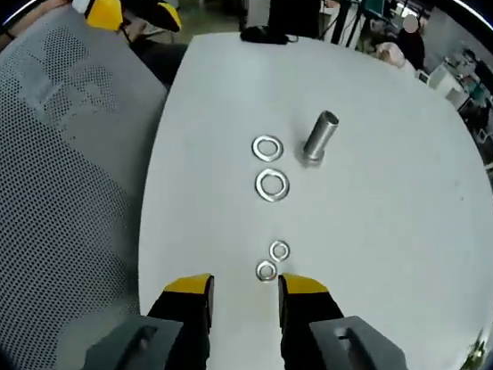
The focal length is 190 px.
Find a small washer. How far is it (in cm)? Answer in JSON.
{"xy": [268, 139], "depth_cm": 21.4}
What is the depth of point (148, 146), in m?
0.238
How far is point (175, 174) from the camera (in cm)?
19.9
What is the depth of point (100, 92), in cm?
15.4
